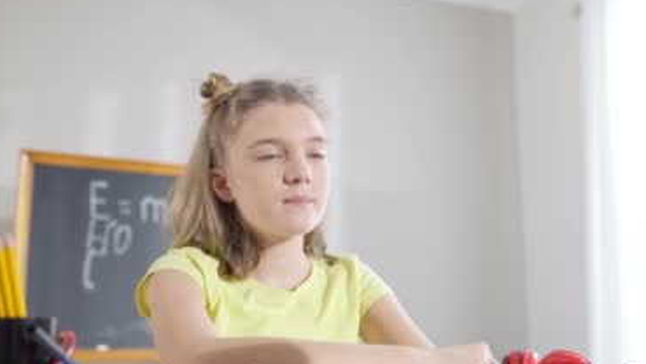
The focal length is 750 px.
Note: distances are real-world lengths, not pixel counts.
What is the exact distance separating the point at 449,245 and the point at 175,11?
4.43 feet

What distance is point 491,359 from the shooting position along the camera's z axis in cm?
85

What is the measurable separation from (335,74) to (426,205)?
62cm

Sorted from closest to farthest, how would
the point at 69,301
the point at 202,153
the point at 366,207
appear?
the point at 202,153 → the point at 69,301 → the point at 366,207

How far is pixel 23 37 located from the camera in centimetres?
254

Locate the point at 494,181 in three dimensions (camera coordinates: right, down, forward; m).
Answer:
(0.70, 0.00, 3.05)

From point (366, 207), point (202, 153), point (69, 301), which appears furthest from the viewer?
point (366, 207)

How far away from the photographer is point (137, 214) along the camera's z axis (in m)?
2.43

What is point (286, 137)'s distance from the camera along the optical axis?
43.1 inches

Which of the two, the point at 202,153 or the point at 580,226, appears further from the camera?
the point at 580,226

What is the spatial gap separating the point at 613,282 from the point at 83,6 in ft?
6.59

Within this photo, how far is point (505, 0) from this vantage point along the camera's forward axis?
125 inches

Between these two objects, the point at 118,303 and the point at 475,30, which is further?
the point at 475,30

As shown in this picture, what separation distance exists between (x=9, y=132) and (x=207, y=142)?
4.80 feet

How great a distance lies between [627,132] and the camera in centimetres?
243

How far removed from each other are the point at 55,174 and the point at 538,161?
1777mm

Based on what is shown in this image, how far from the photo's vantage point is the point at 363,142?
2.90 m

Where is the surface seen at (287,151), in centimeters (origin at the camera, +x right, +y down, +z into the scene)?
(-5, -4, 109)

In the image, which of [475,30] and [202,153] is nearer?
[202,153]

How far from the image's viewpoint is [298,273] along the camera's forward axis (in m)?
1.22

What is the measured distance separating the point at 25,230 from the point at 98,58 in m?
0.67

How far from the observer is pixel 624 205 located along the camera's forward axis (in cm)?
240

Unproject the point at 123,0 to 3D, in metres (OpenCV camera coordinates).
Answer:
(-0.70, -0.63, 2.69)
